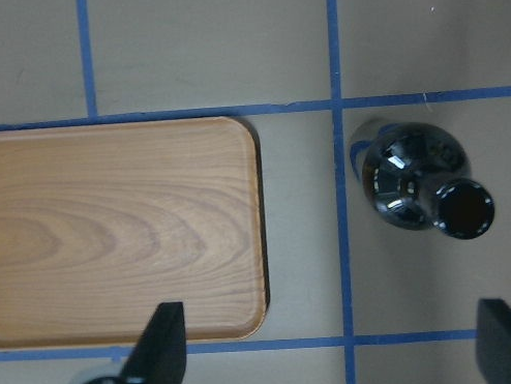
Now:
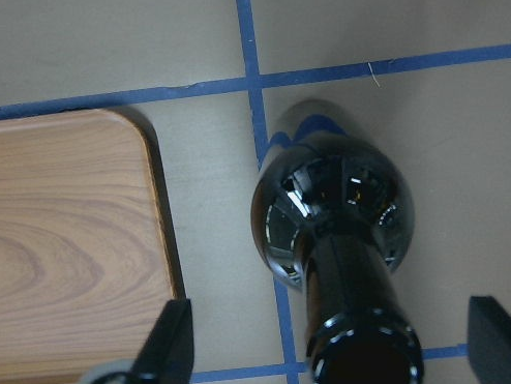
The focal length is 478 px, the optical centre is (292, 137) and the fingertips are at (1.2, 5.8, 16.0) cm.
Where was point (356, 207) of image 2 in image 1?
[441, 162]
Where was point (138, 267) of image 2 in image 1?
[234, 245]
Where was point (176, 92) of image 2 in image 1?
[278, 108]
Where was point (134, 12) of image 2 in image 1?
[253, 49]
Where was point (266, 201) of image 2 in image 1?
[373, 166]
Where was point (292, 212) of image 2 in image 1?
[392, 169]
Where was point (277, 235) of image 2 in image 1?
[384, 185]
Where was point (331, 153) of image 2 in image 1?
[415, 132]
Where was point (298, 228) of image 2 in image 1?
[399, 177]
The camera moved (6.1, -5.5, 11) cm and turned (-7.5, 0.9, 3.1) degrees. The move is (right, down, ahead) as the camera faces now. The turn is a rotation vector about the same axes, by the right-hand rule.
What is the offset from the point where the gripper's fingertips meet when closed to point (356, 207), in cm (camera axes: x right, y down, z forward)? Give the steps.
In image 1: (441, 162)
Lens distortion: small
Without the rotation = (441, 162) rotated by (7.5, -0.9, -3.1) degrees = (433, 91)
Shift in y = 91 - 207 = -116 px
Pixels from centre = 91 - 137 = -46 px
Depth = (focal length * move down - pixels from centre * move ahead) / shift = (478 * (-5.5) - (-46) * 11) / (-116) = (-2629 - (-506)) / (-116) = -2123 / (-116) = 18.3 cm
Right of the camera = (x - centre x) * depth / focal length = (356 - 292) * 18.3 / 478 = 2.5 cm
Down from the camera = (y - centre y) * depth / focal length = (207 - 137) * 18.3 / 478 = 2.7 cm
From the fingertips = (right, down, depth) - fingertips = (2.5, 2.7, 18.3) - (1.2, 5.8, 16.0) = (1.3, -3.1, 2.3) cm
Between the fingers? no
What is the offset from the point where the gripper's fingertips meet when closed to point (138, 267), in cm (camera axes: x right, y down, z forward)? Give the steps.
In image 1: (234, 245)
Lens distortion: small
Without the rotation = (234, 245) rotated by (7.5, -0.9, -3.1) degrees = (232, 184)
Shift in x = 232 - 138 = 94 px
Pixels from centre = 232 - 292 = -60 px
Depth = (focal length * move right - pixels from centre * move ahead) / shift = (478 * 6.1 - (-60) * 11) / 94 = (2915.8 - (-660)) / 94 = 3575.8 / 94 = 38.0 cm
Right of the camera = (x - centre x) * depth / focal length = (138 - 292) * 38.0 / 478 = -12.2 cm
Down from the camera = (y - centre y) * depth / focal length = (267 - 137) * 38.0 / 478 = 10.3 cm
From the fingertips = (right, down, depth) - fingertips = (-12.2, 10.3, 38.0) - (1.2, 5.8, 16.0) = (-13.4, 4.5, 22.0) cm
Between the fingers? no
